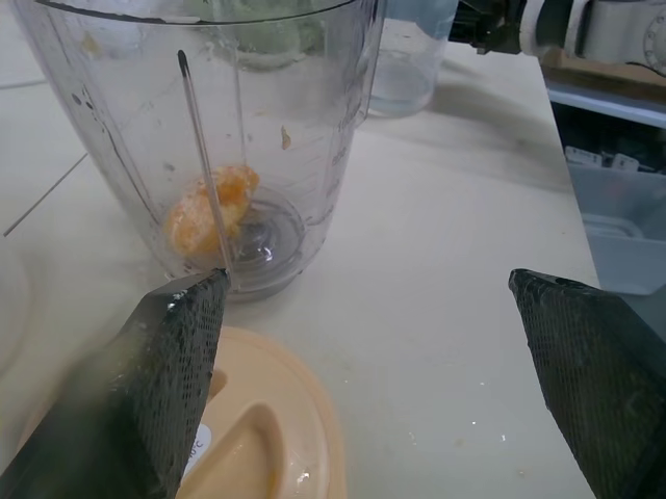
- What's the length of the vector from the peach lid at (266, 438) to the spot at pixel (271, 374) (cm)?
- Best guess: 2.7 centimetres.
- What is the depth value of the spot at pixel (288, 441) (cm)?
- Maybe 17.1 centimetres.
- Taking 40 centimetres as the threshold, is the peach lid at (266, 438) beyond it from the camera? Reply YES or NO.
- NO
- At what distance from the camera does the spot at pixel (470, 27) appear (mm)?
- It's roughly 364 millimetres from the lens.
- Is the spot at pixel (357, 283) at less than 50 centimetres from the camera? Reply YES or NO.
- YES
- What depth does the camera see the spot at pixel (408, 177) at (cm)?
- I'd estimate 32.6 centimetres.
